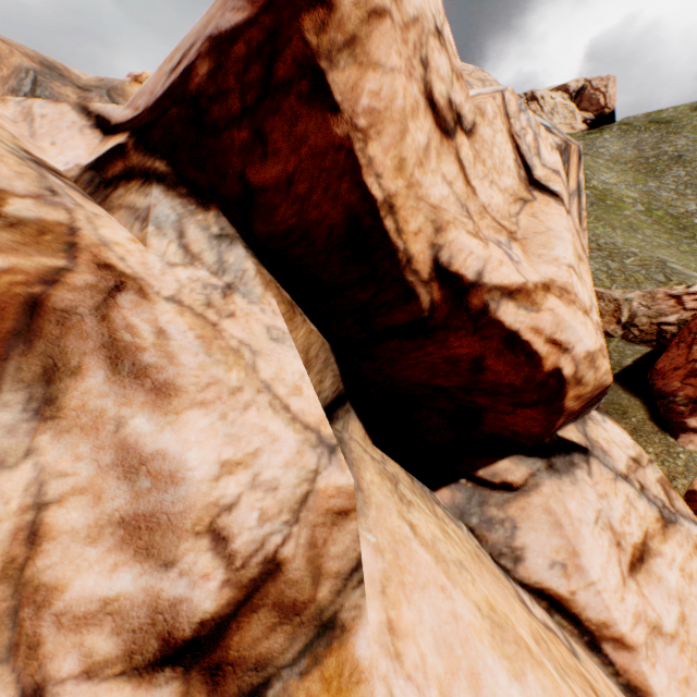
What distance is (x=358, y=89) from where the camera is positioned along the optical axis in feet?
14.3

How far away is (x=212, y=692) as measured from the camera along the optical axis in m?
2.91

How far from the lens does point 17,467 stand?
9.19ft

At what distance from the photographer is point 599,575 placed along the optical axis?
241 inches

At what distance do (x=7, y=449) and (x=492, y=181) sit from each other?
8.10 metres

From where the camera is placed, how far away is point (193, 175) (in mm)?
4617

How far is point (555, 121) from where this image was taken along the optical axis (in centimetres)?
7338

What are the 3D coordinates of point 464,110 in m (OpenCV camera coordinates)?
(2.10, -4.30, 6.30)

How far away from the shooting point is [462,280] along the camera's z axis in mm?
5426

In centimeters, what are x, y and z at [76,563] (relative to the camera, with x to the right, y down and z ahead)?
(-219, 173, 280)

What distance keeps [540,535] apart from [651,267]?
26220 millimetres

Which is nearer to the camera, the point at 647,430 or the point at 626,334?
the point at 647,430

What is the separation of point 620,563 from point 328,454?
252 inches

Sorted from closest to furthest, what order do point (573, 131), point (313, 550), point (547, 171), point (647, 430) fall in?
point (313, 550) < point (547, 171) < point (647, 430) < point (573, 131)

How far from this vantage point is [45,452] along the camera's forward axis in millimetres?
2879

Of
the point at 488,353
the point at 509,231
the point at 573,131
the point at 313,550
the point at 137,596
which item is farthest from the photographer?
the point at 573,131

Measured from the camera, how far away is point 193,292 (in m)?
4.16

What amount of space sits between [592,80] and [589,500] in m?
101

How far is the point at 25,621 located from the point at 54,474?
1.06m

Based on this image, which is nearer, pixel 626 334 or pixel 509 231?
pixel 509 231

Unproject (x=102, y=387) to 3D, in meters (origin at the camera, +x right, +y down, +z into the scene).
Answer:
(-2.19, 0.34, 3.11)

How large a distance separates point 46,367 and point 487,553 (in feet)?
23.5

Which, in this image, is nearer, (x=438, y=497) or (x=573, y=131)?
(x=438, y=497)
